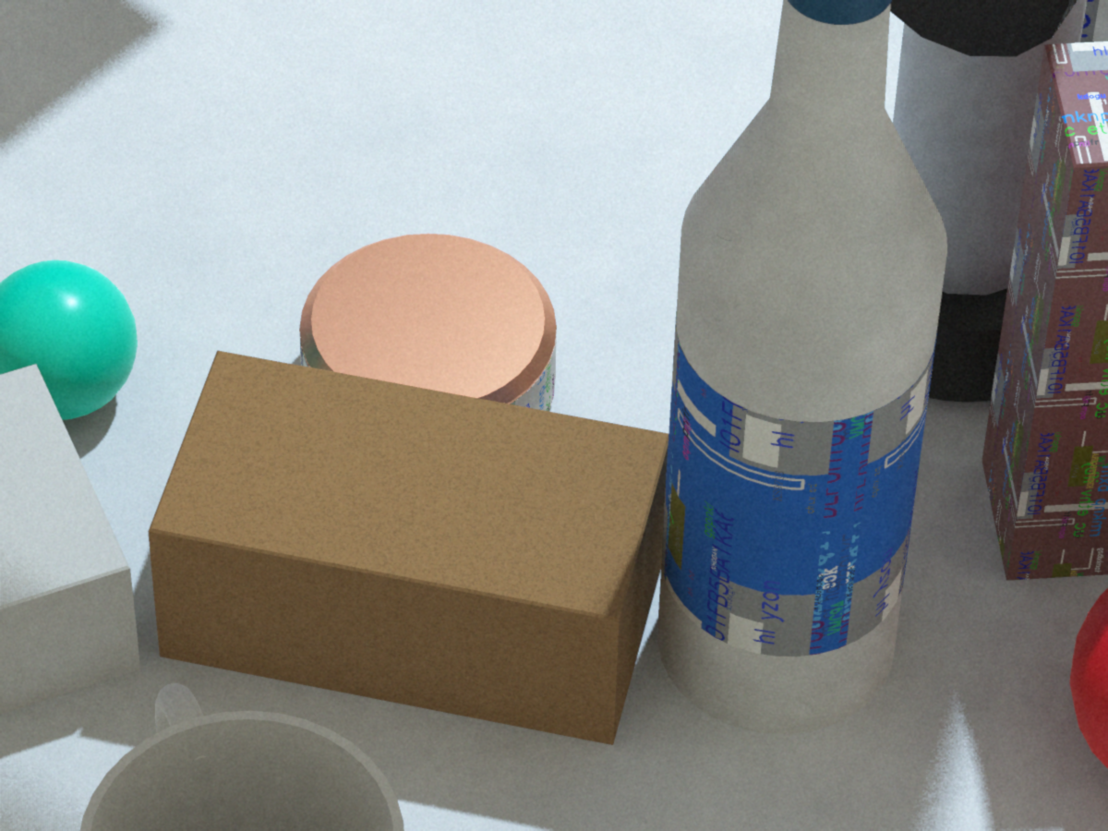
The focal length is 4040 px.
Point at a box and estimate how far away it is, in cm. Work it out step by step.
Pixel: (410, 546)
Edge pixels: (161, 495), (653, 591)
Apparent size = sqrt((653 - 161)^2 + (591 - 495)^2) = 501 px
True size: about 15.9 cm
Distance from the camera = focal length * true size / apparent size = 4040 * 15.9 / 501 = 128.2 cm
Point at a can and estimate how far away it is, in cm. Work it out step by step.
Pixel: (435, 319)
Edge pixels: (312, 288), (555, 333)
Apparent size = sqrt((555 - 312)^2 + (333 - 288)^2) = 247 px
True size: about 8.3 cm
Distance from the camera = focal length * true size / apparent size = 4040 * 8.3 / 247 = 135.8 cm
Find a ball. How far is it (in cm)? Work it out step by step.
Pixel: (67, 332)
Edge pixels: (68, 261), (68, 418)
Apparent size = 418 - 261 = 157 px
True size: about 5.1 cm
Distance from the camera = focal length * true size / apparent size = 4040 * 5.1 / 157 = 131.2 cm
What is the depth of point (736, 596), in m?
1.220
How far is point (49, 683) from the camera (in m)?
1.264
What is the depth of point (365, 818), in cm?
115.6
